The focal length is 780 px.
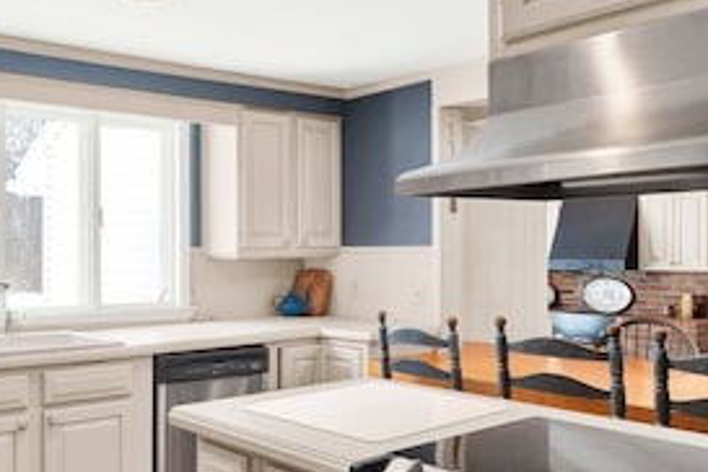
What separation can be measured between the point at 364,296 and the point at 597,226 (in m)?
1.83

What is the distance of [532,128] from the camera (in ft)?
5.20

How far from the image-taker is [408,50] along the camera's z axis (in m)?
3.81

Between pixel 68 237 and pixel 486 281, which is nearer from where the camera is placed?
pixel 68 237

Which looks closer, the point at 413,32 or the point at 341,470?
the point at 341,470

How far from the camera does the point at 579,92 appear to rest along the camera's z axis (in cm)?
163

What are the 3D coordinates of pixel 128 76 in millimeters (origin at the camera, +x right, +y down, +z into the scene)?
(-1069, -760, 3589)

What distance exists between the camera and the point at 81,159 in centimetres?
371

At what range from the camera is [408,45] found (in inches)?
146

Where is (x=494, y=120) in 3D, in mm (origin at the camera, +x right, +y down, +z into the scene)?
(267, -233, 1707)

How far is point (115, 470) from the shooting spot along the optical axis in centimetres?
297

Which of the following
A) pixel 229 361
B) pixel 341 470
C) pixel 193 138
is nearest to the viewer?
pixel 341 470

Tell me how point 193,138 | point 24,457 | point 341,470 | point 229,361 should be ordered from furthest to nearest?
point 193,138, point 229,361, point 24,457, point 341,470

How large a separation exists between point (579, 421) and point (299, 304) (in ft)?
8.91

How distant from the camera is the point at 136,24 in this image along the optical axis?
3080 mm

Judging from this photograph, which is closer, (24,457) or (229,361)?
(24,457)

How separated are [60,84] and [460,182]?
239cm

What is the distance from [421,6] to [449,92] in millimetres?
1049

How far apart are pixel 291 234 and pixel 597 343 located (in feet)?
6.76

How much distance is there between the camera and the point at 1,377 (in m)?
2.63

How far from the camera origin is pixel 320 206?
450 cm

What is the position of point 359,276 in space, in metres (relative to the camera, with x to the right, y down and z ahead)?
(0.00, 0.23, 4.52)

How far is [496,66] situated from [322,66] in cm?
234
